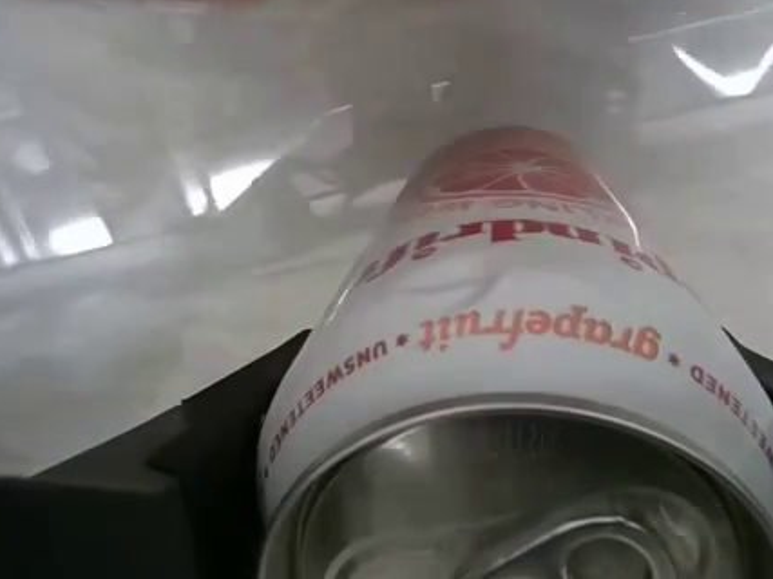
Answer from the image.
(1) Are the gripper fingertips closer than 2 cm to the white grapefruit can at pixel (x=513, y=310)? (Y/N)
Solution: N.
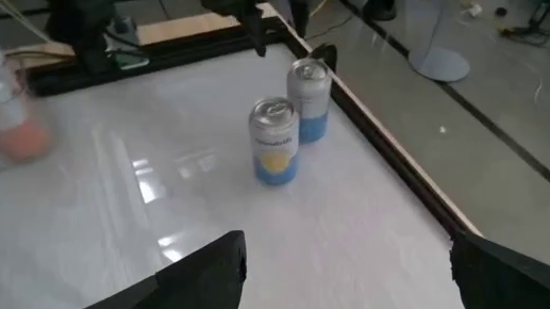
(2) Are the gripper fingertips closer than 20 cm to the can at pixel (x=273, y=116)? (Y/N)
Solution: N.
